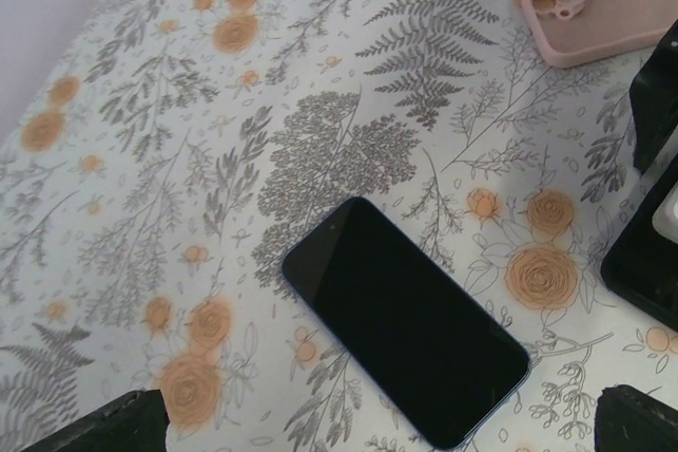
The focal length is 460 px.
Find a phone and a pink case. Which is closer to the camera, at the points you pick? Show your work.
Phone: at (444, 360), depth ≈ 24.6 cm
Pink case: at (618, 25), depth ≈ 30.2 cm
Depths: 24.6 < 30.2
Closer to the camera: phone
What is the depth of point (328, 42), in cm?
34.9
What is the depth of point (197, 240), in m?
0.31
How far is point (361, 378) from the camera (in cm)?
25.9
